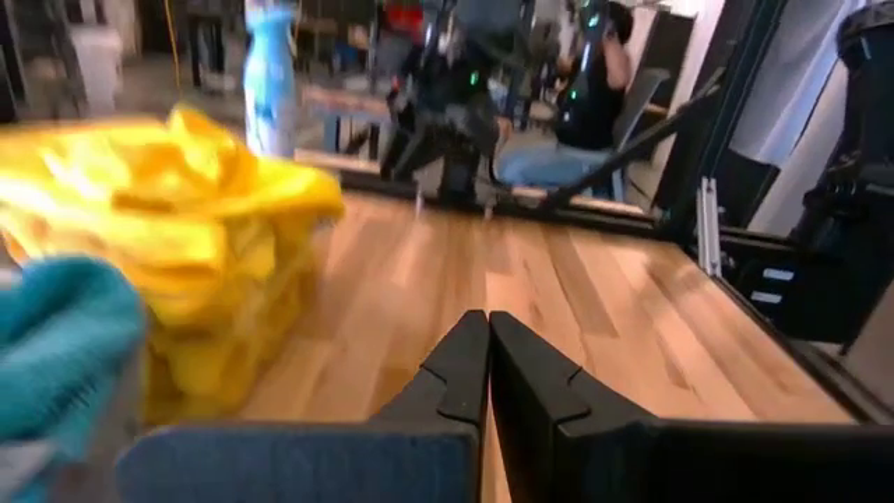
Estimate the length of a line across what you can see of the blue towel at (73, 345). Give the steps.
Real size ≈ 8.4 cm
Opposite edges: (73, 257), (73, 461)
Size in the image = 461 - 257 = 204 px
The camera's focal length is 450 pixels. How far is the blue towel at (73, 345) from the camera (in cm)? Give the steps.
Distance from the camera = focal length * real size / size in the image = 450 * 8.4 / 204 = 18.5 cm
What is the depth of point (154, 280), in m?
0.235
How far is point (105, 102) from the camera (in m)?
3.818
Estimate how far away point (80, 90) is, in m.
3.749
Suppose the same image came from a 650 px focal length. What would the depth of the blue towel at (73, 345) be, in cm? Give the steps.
Distance from the camera = focal length * real size / size in the image = 650 * 8.4 / 204 = 26.8 cm
